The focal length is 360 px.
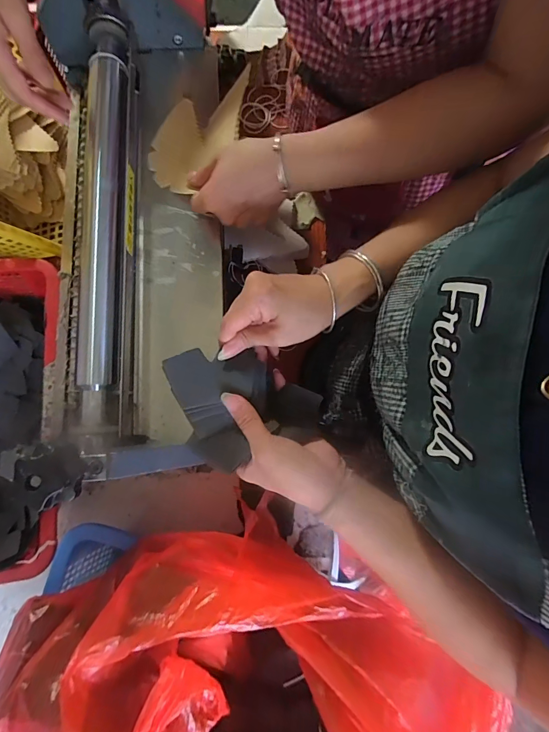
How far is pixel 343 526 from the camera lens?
0.314 metres

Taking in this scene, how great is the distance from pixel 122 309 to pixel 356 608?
0.376 meters

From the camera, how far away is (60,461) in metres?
0.249

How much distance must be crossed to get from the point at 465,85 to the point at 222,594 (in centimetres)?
46.0

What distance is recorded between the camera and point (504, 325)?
0.658 feet

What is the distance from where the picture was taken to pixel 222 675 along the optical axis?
1.389 ft

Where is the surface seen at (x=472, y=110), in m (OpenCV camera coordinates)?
(0.154, -0.208, 0.292)

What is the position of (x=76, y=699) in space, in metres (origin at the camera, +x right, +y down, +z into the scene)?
(-0.160, 0.259, 0.295)

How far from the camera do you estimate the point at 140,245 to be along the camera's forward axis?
1.305 ft

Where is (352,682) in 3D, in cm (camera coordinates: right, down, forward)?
(6.3, 27.3, 35.6)

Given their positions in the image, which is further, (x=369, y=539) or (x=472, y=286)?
(x=369, y=539)

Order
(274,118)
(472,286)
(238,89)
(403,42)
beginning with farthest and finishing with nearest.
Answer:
(274,118)
(238,89)
(403,42)
(472,286)

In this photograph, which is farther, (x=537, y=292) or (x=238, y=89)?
(x=238, y=89)

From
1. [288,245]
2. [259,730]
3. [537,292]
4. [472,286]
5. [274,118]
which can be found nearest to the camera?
[537,292]

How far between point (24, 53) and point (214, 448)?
42.5 centimetres

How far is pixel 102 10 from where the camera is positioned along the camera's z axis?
0.370m

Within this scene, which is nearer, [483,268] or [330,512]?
[483,268]

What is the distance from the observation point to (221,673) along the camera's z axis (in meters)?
0.423

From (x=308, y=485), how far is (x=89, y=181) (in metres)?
0.378

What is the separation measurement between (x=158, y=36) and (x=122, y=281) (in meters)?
0.329

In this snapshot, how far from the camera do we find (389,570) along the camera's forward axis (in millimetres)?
317

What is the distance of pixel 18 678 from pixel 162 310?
14.48 inches

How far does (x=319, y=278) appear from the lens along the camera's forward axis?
1.089 ft
